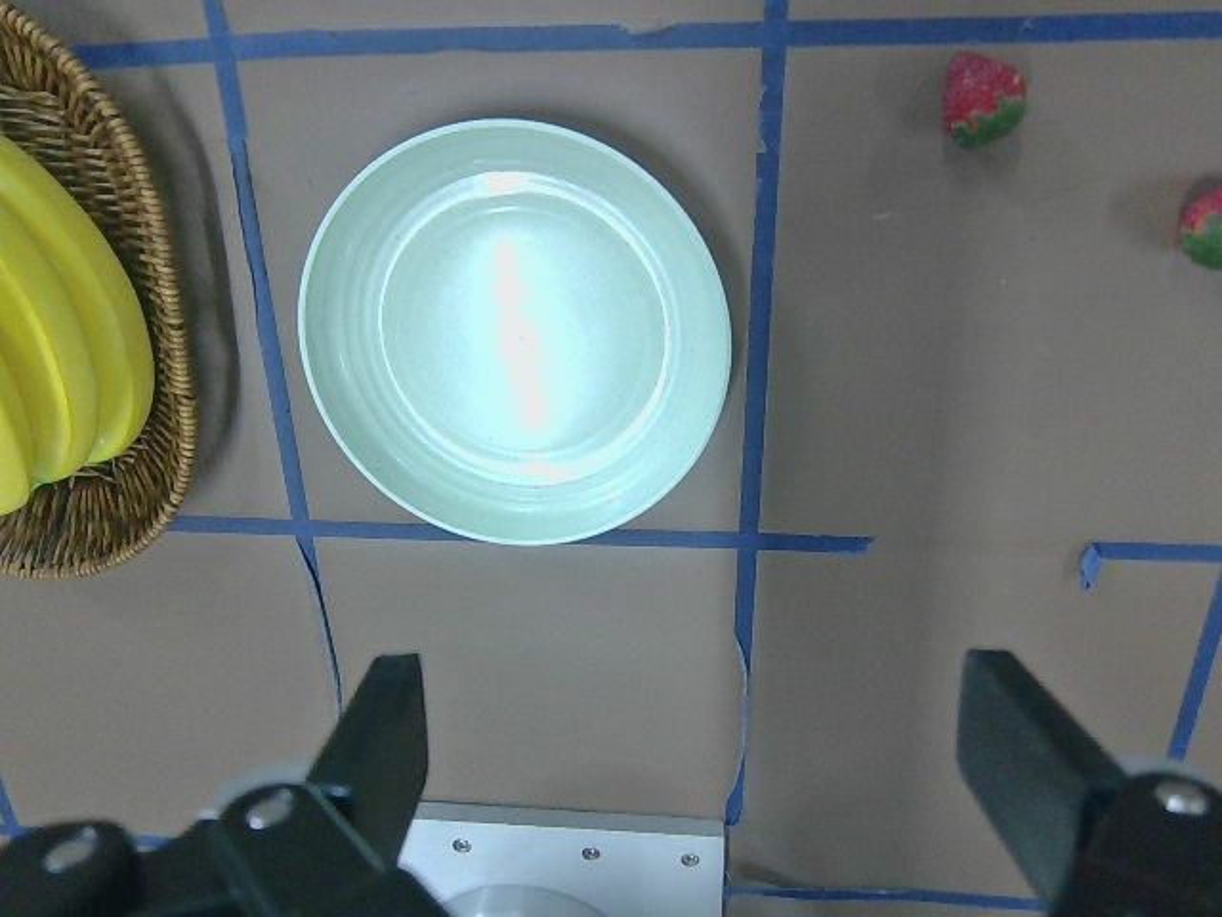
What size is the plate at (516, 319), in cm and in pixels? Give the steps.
True size ≈ 19.4 cm
Edge pixels: (358, 175), (670, 487)
Apparent size = √((670 - 358)² + (487 - 175)²) = 441 px
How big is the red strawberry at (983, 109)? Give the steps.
True size ≈ 3.2 cm
Edge pixels: (980, 143), (988, 58)
Apparent size = √((988 - 980)² + (143 - 58)²) = 85 px
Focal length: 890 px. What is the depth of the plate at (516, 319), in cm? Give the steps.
Depth = focal length · true size / apparent size = 890 · 19.4 / 441 = 39.2 cm
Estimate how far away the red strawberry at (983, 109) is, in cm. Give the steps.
Depth = focal length · true size / apparent size = 890 · 3.2 / 85 = 33.5 cm
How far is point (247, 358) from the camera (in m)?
0.442
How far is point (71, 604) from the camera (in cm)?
51.3
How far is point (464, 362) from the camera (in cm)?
42.4
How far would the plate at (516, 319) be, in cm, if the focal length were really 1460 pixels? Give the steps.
Depth = focal length · true size / apparent size = 1460 · 19.4 / 441 = 64.2 cm
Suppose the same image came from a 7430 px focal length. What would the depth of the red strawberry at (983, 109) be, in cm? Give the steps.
Depth = focal length · true size / apparent size = 7430 · 3.2 / 85 = 279.7 cm
